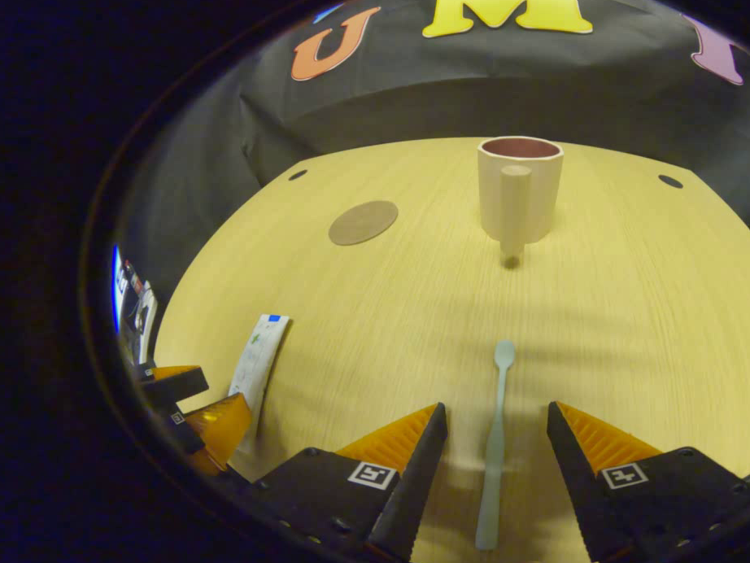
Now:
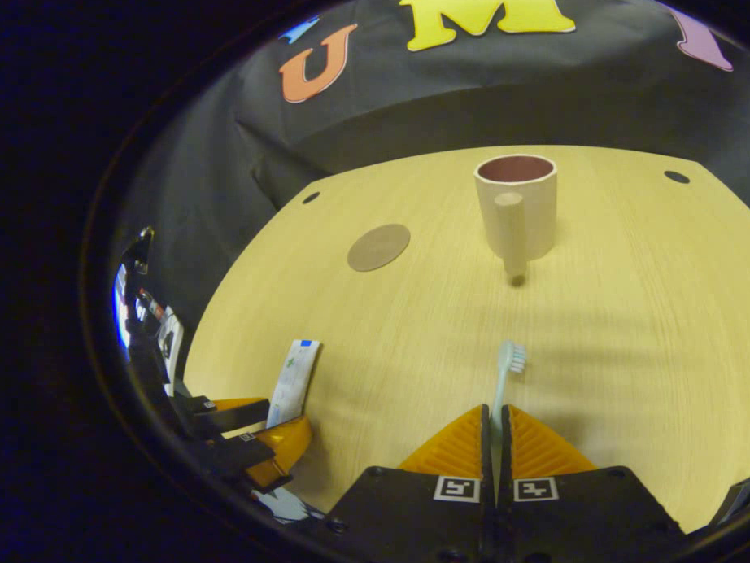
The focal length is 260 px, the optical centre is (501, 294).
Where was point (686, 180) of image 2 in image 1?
[680, 185]
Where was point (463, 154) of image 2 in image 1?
[459, 141]
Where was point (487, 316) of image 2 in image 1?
[477, 297]
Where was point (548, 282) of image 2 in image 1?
[543, 267]
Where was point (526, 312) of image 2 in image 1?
[520, 294]
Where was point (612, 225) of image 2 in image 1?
[608, 218]
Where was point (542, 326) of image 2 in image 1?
[537, 311]
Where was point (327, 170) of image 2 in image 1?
[318, 150]
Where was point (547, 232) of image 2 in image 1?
[546, 215]
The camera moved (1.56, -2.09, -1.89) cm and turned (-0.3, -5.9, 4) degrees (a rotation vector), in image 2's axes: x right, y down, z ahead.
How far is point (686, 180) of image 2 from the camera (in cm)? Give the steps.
Same point in image 1: (680, 185)
Lens distortion: too large to triangulate
Depth ≈ 37.2 cm
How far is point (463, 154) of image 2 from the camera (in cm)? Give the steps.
Same point in image 1: (459, 141)
Lens distortion: too large to triangulate
Depth ≈ 49.9 cm
